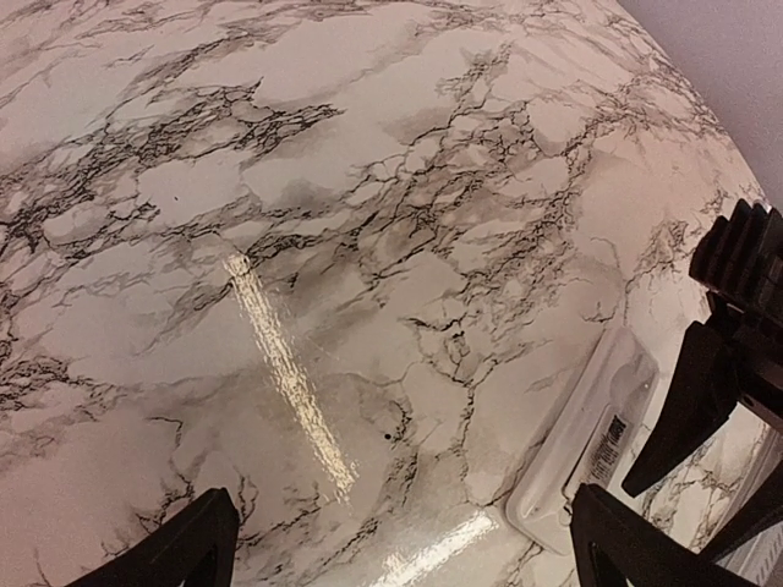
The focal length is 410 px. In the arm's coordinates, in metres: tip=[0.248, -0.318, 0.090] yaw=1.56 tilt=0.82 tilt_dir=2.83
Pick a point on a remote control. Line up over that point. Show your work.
Remote control: pixel (587, 440)
Going straight down, the gripper lands at: (346, 487)
Offset right in the image ~ 0.115 m
Offset up in the image ~ 0.015 m
Image right, in the arm's axes = (cos(yaw), sin(yaw)) = (cos(1.56), sin(1.56)) = (0.011, 1.000)
Image up, in the arm's axes = (-sin(yaw), cos(yaw)) = (-1.000, 0.011)
Move = offset right * image right + offset up * image up = 0.115 * (0.011, 1.000) + 0.015 * (-1.000, 0.011) = (-0.014, 0.115) m
Goal = tip + move = (0.248, -0.318) + (-0.014, 0.115) = (0.234, -0.203) m
Distance to move = sqrt((-0.014)**2 + 0.115**2) = 0.116 m
Lined up to begin with (within 0.02 m)? 0.116 >= 0.02, so no
